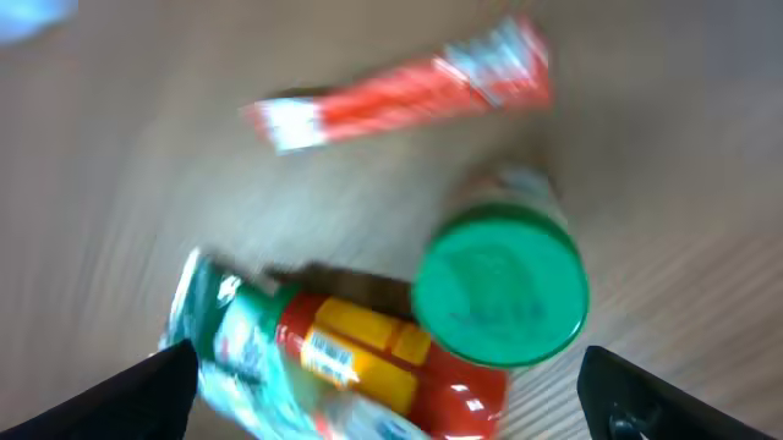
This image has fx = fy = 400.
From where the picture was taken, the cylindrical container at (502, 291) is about 5.1 inches away.
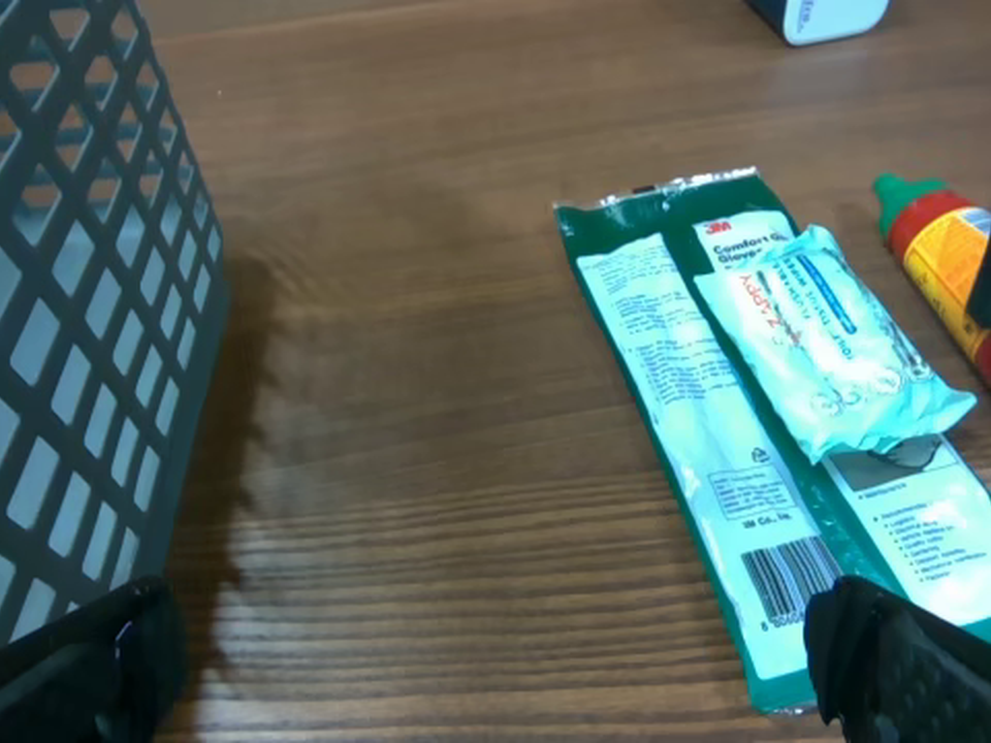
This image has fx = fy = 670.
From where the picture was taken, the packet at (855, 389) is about 11.6 inches away.
